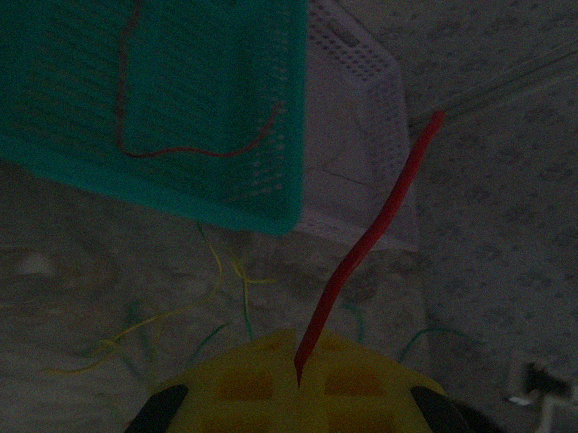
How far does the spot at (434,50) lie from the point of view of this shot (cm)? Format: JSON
{"answer_cm": 60.2}

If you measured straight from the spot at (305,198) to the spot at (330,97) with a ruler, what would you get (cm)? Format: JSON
{"answer_cm": 20.1}

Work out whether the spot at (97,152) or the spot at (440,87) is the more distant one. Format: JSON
{"answer": "spot at (440,87)"}

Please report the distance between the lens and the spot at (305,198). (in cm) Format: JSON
{"answer_cm": 48.1}

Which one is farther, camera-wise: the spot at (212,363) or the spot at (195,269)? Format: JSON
{"answer": "spot at (195,269)"}

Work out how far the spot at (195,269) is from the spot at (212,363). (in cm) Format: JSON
{"answer_cm": 29.2}

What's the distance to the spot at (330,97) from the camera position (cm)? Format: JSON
{"answer_cm": 57.8}

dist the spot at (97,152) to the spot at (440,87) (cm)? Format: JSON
{"answer_cm": 63.6}

